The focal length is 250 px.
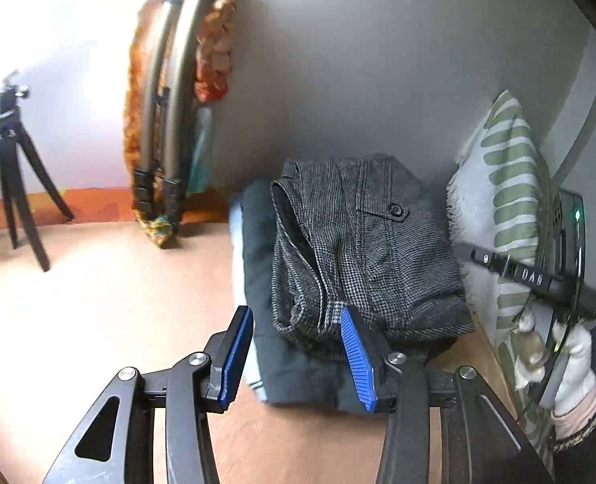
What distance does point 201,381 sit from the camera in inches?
2.65

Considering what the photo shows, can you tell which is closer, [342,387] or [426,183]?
[342,387]

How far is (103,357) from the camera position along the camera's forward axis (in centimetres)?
14.9

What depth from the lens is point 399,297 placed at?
190 mm

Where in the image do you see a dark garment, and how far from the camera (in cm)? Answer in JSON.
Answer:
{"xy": [286, 355], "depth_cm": 16.5}

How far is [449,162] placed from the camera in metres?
0.461

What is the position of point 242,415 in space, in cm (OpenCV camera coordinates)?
(-4.7, 14.7, 16.7)

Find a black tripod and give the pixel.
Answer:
[18, 175]

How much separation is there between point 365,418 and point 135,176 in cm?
36.5

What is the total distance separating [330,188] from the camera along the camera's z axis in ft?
0.869

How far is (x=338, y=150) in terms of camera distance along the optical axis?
1.227 ft

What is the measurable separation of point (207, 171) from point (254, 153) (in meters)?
0.091

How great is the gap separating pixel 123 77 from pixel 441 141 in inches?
21.27

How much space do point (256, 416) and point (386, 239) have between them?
0.690 feet

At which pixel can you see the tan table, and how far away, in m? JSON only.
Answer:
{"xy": [102, 311], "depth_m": 0.176}

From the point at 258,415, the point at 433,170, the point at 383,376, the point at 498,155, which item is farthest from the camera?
the point at 433,170

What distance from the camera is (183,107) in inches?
7.65

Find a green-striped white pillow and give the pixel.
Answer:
(506, 175)

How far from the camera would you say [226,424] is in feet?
0.515

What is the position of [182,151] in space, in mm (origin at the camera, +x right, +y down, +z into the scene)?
(-119, -94, 224)

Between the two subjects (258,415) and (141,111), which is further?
(141,111)
